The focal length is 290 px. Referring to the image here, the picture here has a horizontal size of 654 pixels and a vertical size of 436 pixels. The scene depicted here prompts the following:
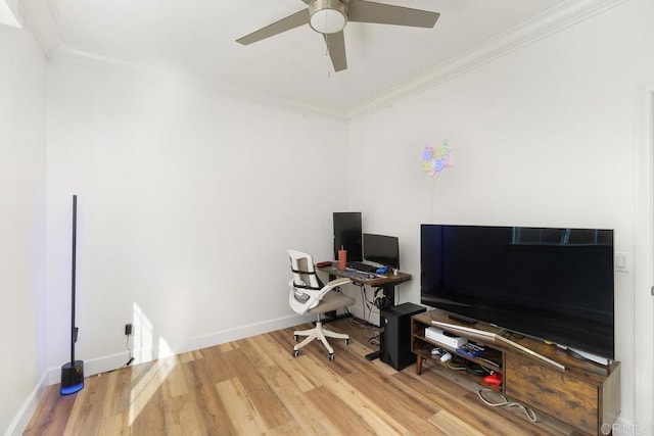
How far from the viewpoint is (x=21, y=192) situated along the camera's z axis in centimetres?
202

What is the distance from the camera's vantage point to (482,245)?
2.30m

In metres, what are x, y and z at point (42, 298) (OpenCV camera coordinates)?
(-2.29, 0.65, 2.37)

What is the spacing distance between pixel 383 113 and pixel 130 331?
3.59 meters

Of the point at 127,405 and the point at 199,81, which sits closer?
the point at 127,405

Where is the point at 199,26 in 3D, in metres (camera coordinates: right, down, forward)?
(-0.95, -1.44, 2.21)

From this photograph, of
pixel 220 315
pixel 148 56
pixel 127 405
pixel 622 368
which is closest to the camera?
pixel 622 368

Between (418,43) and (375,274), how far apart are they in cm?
223

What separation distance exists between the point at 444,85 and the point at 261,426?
3316 mm

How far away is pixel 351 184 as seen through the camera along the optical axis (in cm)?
421

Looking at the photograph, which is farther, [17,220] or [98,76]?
[98,76]

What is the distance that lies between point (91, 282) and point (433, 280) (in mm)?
3068

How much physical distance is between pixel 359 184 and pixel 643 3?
9.31 feet

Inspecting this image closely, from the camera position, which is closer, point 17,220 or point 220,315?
point 17,220

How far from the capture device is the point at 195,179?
10.3ft

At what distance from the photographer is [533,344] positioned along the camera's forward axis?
202cm

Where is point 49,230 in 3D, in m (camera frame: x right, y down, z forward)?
(-2.33, 0.10, 2.47)

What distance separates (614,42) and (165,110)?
3651 mm

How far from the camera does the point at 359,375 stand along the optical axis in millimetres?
2617

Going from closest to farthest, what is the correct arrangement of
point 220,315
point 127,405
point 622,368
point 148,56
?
point 622,368 < point 127,405 < point 148,56 < point 220,315

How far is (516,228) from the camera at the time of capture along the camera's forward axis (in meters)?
2.12

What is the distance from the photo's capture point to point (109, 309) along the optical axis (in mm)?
2713

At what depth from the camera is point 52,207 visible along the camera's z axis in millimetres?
2486
